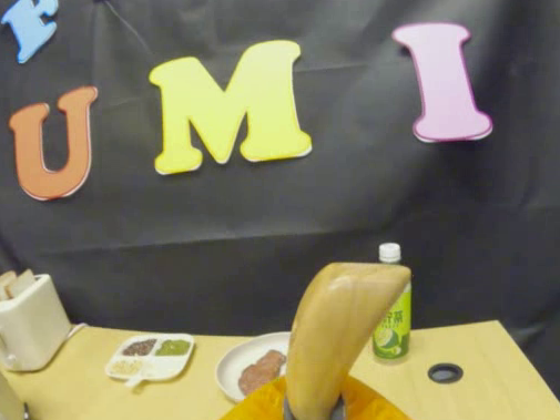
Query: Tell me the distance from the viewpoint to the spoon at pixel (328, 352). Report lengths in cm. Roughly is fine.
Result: 9cm
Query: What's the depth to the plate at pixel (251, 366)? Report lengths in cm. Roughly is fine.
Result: 52cm
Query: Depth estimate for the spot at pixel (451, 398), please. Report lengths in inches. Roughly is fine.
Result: 15in
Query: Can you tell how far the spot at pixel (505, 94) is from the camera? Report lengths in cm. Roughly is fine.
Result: 65cm
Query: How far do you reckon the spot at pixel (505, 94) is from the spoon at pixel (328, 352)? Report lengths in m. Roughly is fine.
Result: 0.82m
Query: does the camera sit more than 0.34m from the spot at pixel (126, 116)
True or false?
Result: True
